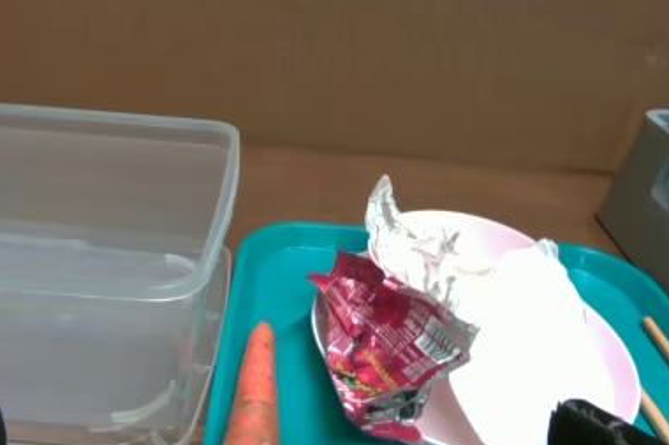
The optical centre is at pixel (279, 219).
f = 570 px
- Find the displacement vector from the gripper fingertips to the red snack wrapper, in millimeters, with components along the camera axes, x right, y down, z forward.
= [65, 29, 203]
